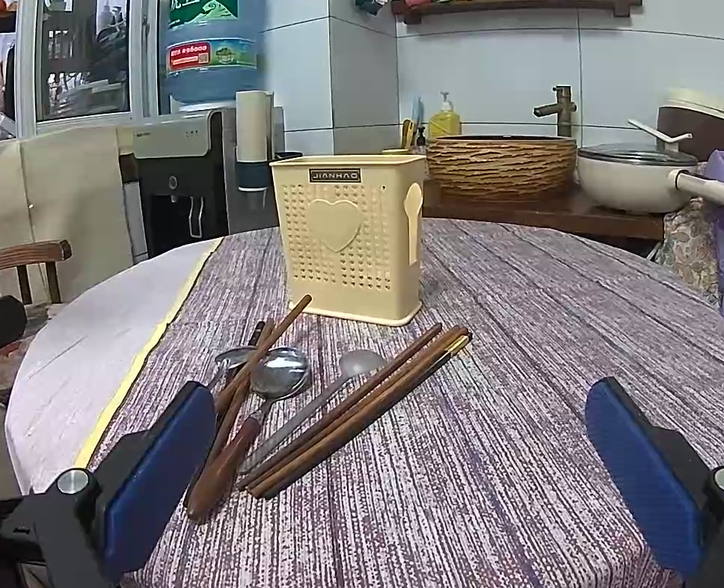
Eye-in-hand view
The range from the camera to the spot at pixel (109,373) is 35.8 cm.
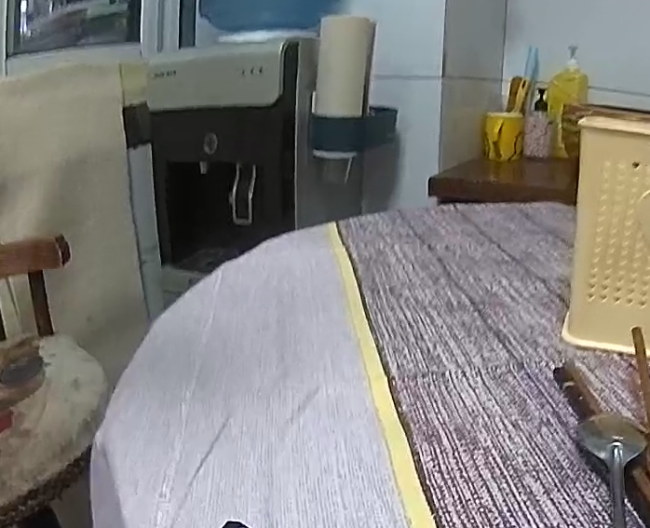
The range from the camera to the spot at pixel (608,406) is 28.4 cm.
